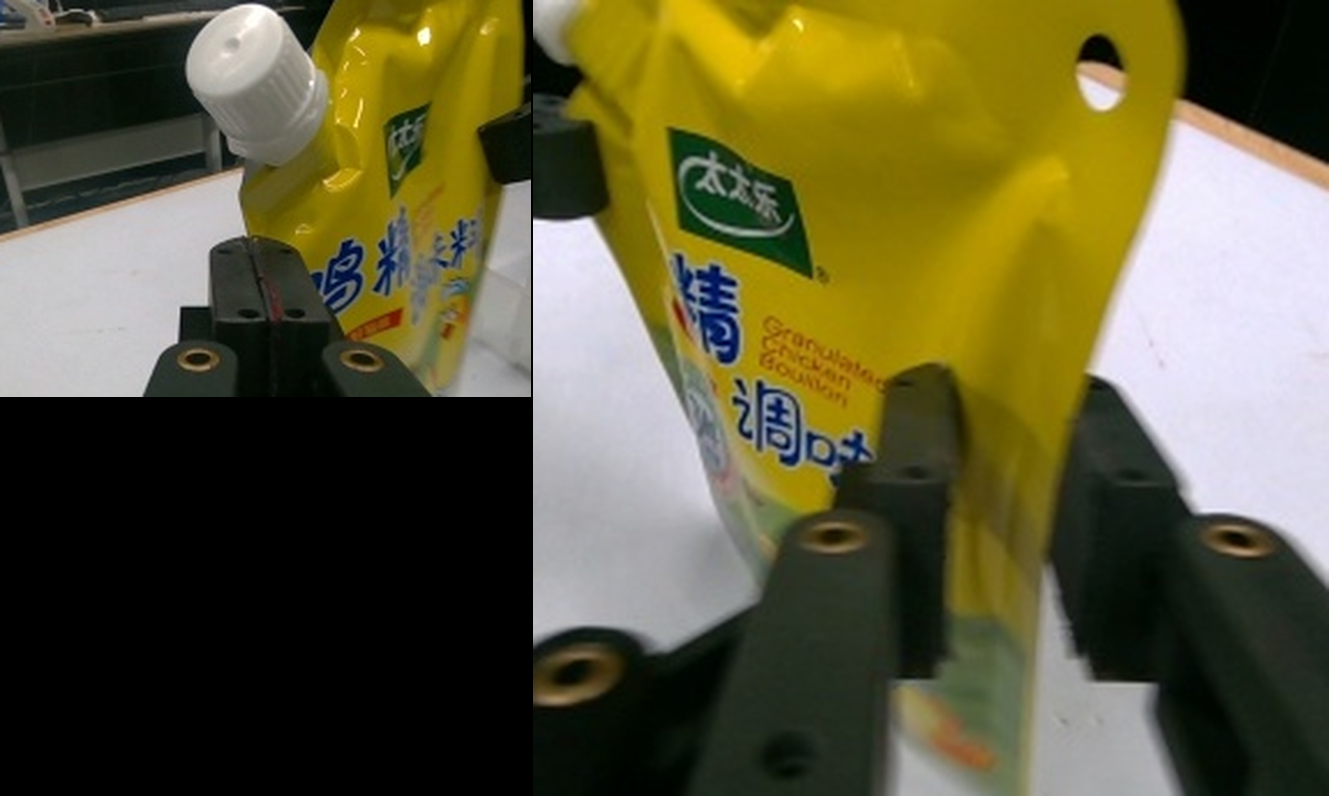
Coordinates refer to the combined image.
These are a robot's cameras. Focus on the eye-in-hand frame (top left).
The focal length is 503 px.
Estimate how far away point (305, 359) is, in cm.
8.0
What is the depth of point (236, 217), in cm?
46.9
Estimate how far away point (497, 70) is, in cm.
16.7
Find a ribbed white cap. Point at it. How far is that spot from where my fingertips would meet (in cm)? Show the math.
Where the fingertips would meet: pixel (243, 285), depth ~ 11.4 cm
Ribbed white cap: pixel (260, 84), depth ~ 10.3 cm
Forward = object depth - fingertip depth = 10.3 - 11.4 = -1.1 cm
Right of the fingertips ~ 0.2 cm
Down from the fingertips ~ -4.2 cm
Straight-line distance = sqrt(forward**2 + right**2 + down**2) = sqrt((-1.1)**2 + 0.2**2 + (-4.2)**2) = 4.3 cm
